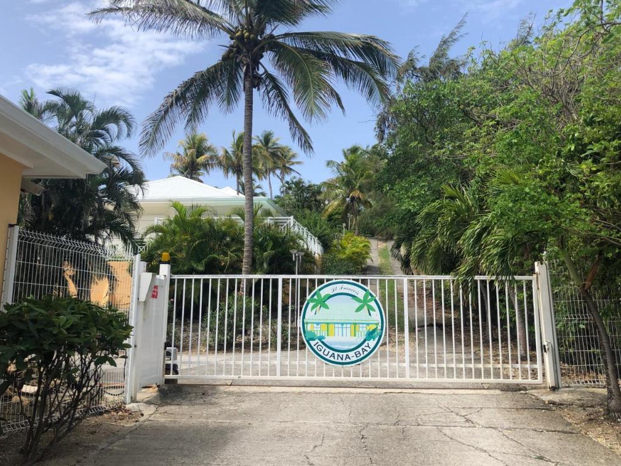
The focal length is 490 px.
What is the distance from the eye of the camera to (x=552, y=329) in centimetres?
741

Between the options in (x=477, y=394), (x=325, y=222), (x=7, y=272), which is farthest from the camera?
(x=325, y=222)

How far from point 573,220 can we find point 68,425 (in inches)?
226

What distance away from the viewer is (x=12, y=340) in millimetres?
4369

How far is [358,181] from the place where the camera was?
42.3m

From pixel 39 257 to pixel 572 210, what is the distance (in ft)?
19.5

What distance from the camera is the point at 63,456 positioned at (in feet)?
16.0

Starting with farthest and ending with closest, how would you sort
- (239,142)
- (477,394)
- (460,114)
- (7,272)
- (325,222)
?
1. (239,142)
2. (325,222)
3. (460,114)
4. (477,394)
5. (7,272)

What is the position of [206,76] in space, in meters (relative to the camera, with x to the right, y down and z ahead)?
(-3.37, -5.08, 15.89)

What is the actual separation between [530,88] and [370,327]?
437 cm

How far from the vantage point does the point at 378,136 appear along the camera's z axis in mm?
18833

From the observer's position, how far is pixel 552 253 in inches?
249

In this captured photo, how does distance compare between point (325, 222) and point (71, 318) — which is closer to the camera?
point (71, 318)

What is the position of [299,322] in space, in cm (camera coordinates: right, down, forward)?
(-17, 143, 790)

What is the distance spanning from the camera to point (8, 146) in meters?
5.30

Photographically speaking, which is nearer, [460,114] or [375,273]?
[460,114]

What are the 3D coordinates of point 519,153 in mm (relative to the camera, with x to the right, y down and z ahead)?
(2655, -1008, 6172)

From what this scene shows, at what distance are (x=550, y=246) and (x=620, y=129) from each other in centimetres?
167

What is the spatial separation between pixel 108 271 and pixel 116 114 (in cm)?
1194

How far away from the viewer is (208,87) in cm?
1606

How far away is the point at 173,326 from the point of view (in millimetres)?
7854

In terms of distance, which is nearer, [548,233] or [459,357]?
[548,233]

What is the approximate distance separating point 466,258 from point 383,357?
114 inches
